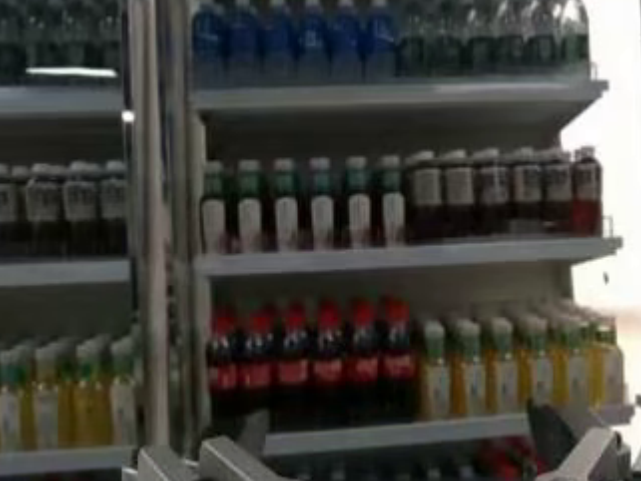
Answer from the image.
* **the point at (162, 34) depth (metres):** 1.28
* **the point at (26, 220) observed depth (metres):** 1.38
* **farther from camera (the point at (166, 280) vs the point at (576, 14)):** point at (576, 14)
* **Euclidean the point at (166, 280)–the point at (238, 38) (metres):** 0.54
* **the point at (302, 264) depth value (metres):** 1.32
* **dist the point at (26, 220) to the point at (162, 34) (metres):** 0.46
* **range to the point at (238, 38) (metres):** 1.42
